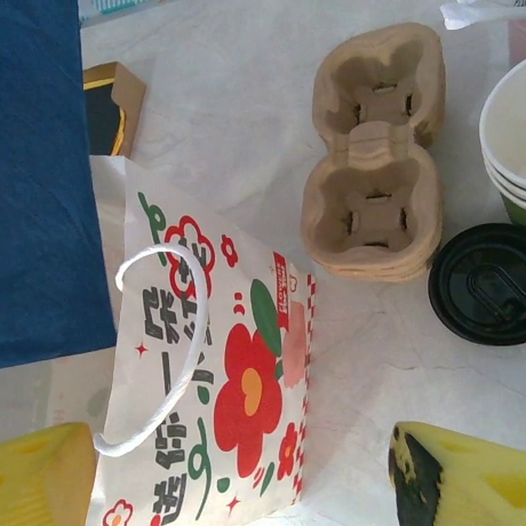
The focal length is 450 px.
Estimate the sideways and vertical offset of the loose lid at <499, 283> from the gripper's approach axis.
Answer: The alignment correction needed for the loose lid at <499, 283> in the gripper's frame is 19.9cm to the right and 8.2cm down.
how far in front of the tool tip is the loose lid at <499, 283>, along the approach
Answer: The loose lid at <499, 283> is 23.5cm ahead.
